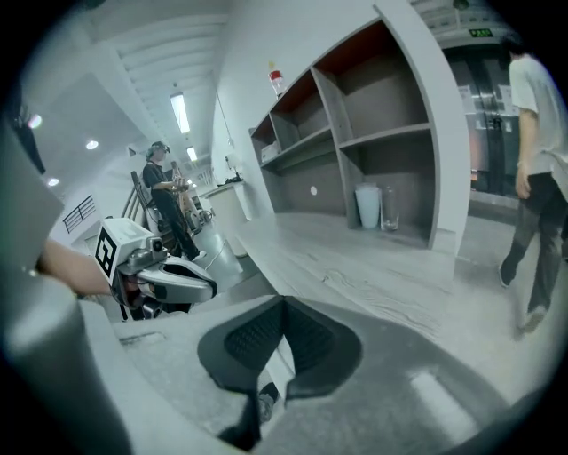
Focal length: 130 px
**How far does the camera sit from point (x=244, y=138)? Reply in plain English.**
Along the camera's viewing axis, point (x=244, y=138) is 1.187 metres out.

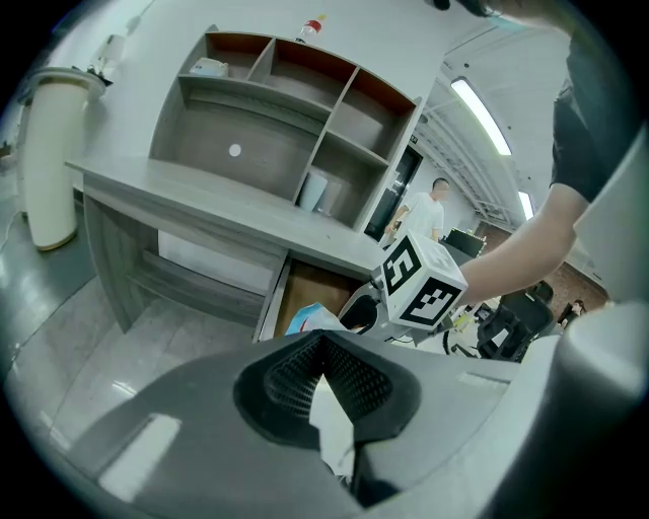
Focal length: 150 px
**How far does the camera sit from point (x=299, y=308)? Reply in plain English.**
Along the camera's viewing axis, point (x=299, y=308) is 0.306 metres out.

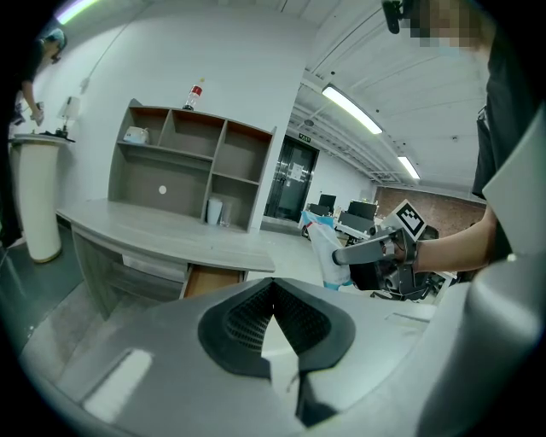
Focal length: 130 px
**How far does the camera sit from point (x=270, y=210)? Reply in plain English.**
Along the camera's viewing axis, point (x=270, y=210) is 3.838 metres out.

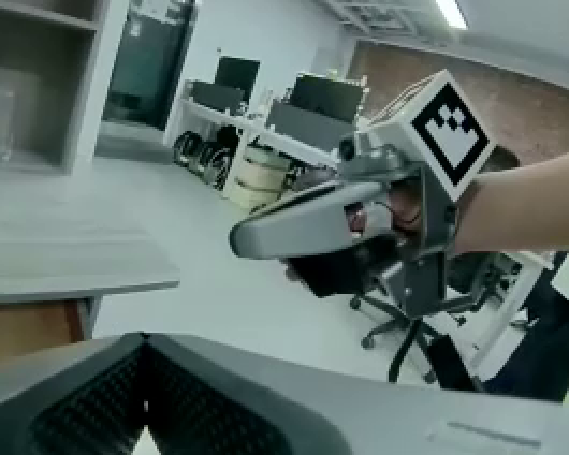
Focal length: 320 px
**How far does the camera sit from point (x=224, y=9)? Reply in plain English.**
Along the camera's viewing axis, point (x=224, y=9) is 3.452 metres out.

